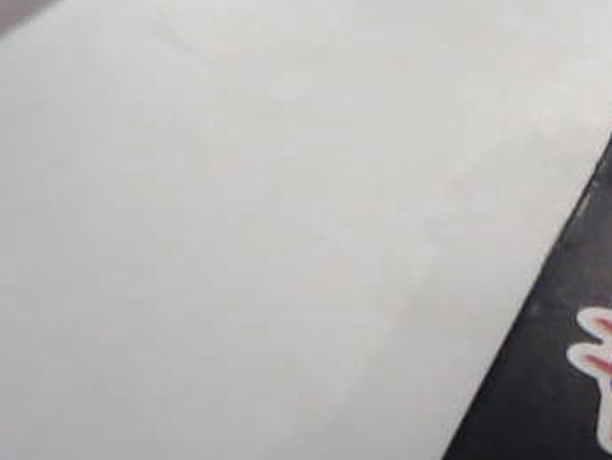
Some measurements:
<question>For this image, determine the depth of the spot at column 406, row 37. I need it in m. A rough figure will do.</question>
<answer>0.25 metres</answer>
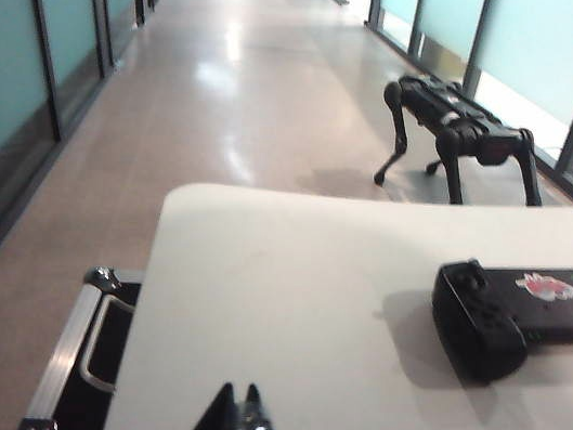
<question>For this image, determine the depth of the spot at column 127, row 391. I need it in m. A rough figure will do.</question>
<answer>0.34 metres</answer>
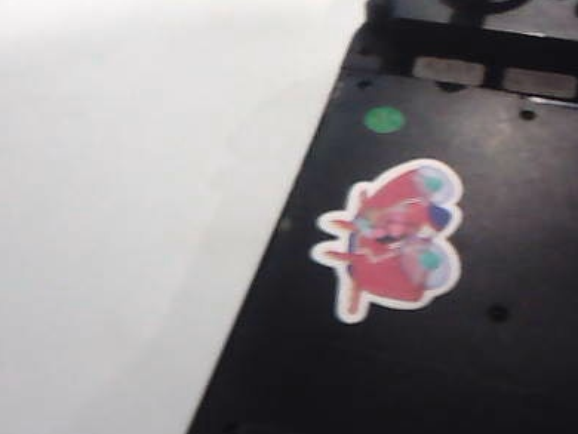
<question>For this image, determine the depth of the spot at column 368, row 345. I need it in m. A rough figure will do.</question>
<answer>0.14 metres</answer>
